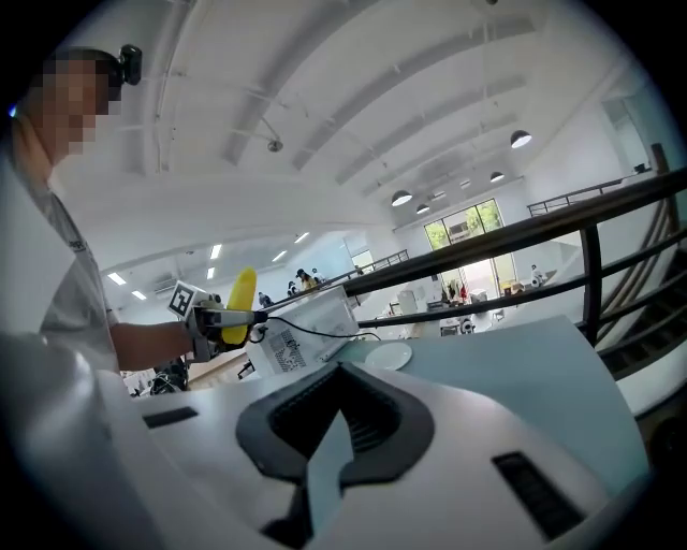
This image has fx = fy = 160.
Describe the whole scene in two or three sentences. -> A fisheye view shows a large white indoor space with a curved ceiling, hanging lamps, dark railings and tall windows with greenery outside. On the left, a person in a light-coloured top holds a yellow object with a gripper beside a pale table that has a white plate on it. Part of a pale device with a dark opening fills the foreground.
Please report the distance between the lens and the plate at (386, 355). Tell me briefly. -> About 0.47 m.
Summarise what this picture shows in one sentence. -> A person wearing a head-mounted device uses a hand-held gripper to hold a long yellow object near a table with a white plate on it, inside a bright white hall.
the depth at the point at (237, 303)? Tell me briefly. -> Around 0.29 m.
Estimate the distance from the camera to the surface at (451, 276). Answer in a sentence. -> It's about 6.24 m away.
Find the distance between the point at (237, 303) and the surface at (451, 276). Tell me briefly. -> Approximately 7.69 m.
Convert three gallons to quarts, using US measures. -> Three US gallons equal 12 quarts.
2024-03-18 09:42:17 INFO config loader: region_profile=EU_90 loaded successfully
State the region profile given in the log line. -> EU_90
